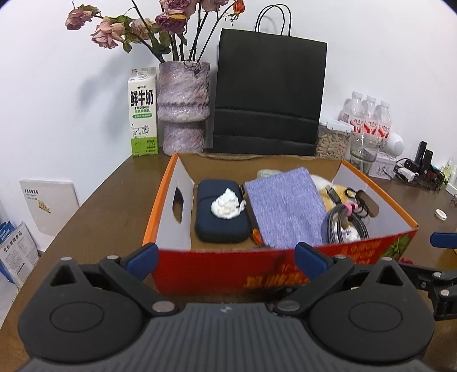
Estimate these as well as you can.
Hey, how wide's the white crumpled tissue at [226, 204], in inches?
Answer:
Maybe 1.3 in.
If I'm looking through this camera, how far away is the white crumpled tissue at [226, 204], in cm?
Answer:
It's about 26.7 cm away.
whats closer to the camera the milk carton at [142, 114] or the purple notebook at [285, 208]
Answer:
the purple notebook
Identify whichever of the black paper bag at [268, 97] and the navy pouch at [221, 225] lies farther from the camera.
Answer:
The more distant is the black paper bag.
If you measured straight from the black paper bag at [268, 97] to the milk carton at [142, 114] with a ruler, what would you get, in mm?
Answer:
314 mm or so.
